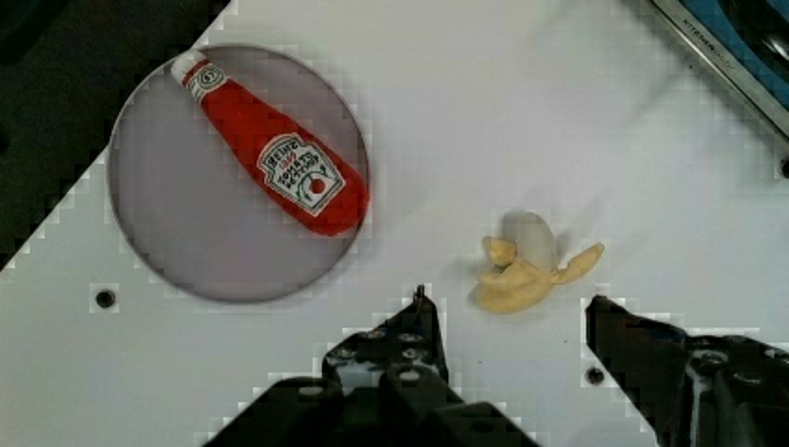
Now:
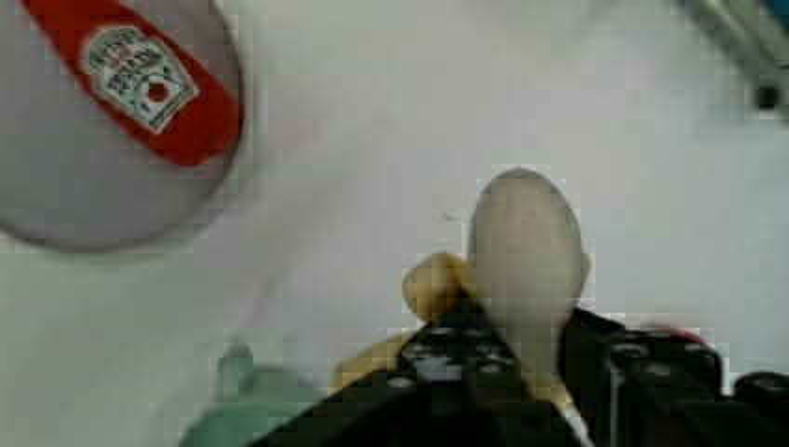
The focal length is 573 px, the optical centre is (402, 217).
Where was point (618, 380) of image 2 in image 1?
on the gripper
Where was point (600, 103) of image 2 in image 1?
[428, 38]
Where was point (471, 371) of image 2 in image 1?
on the gripper
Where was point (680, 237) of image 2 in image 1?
[490, 141]
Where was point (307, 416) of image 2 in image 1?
on the gripper
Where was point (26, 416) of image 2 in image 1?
out of view
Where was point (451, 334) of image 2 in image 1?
on the gripper
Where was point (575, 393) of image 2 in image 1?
on the gripper
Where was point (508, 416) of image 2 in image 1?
on the gripper
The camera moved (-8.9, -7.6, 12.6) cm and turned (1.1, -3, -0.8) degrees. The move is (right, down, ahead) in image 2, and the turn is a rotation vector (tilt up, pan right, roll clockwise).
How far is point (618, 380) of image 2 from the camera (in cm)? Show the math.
Same point in image 1: it moves with the camera, so can't triangulate
Depth by eye ≈ 12.2 cm
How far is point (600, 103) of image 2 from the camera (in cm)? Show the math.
Same point in image 1: (428, 38)
Lens distortion: small
Without the rotation = (428, 38) rotated by (-1.1, 3, 0.8) degrees = (460, 50)
Shift in x = 460 − 600 = -140 px
Pixels from centre = 460 − 402 = 58 px
Depth = (focal length × move right − pixels from centre × move ahead) ÷ shift = (573 × (-8.9) − 58 × 12.6) ÷ (-140) = (-5099.7 − 730.8) ÷ (-140) = -5830.5 ÷ (-140) = 41.6 cm
